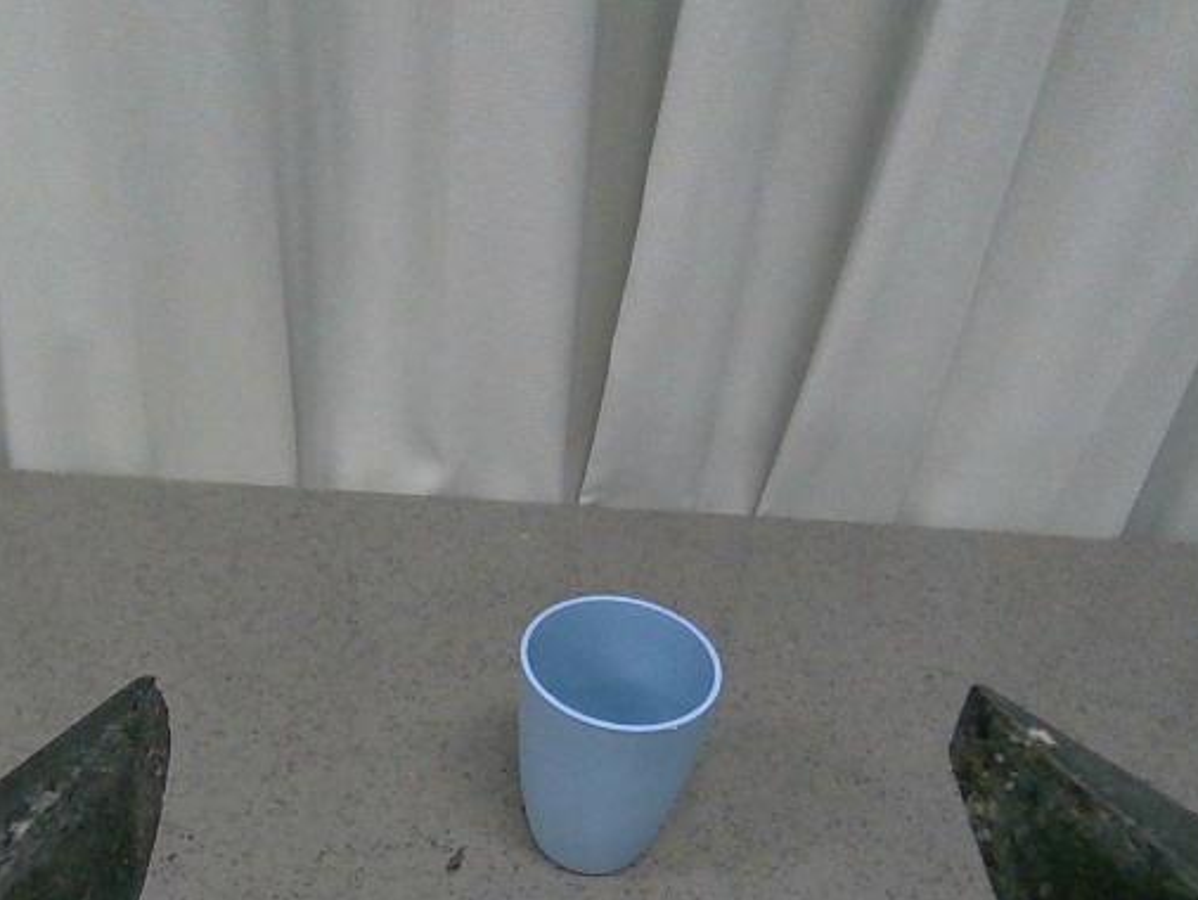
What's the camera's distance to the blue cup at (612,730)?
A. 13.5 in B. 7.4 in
A
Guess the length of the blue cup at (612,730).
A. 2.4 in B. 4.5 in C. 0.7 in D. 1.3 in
B
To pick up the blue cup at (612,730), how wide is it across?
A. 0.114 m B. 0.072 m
B
